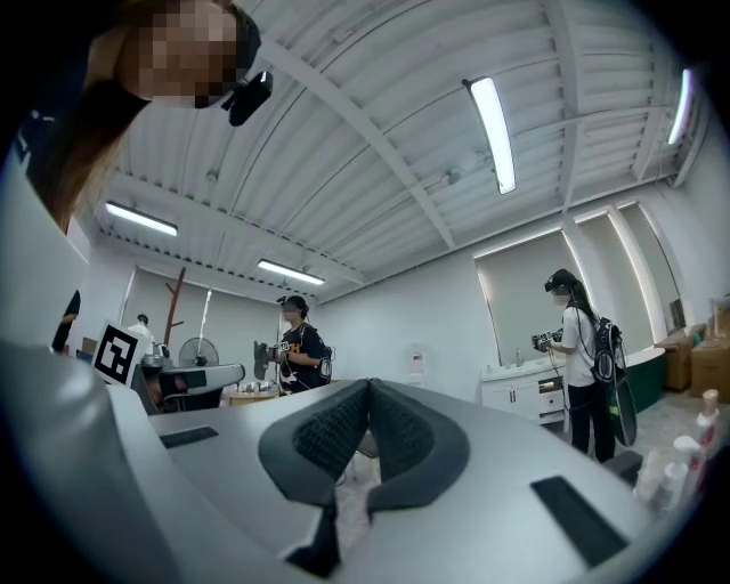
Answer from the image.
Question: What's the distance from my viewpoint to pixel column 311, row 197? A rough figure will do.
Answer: 206 centimeters

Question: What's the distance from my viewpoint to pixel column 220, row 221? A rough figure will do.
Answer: 199 centimeters

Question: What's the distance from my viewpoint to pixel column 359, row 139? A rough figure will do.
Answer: 141 centimeters

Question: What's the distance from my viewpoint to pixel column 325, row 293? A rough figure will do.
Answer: 517 centimeters

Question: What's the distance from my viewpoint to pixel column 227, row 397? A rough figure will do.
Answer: 271 centimeters

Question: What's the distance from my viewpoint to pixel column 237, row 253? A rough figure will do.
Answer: 301 centimeters

